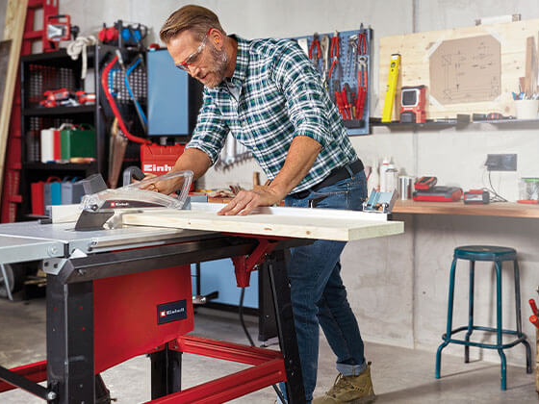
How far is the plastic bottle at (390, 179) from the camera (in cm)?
383.6
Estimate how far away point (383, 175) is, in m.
3.86
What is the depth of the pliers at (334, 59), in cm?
407.4
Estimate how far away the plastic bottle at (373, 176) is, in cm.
392.9
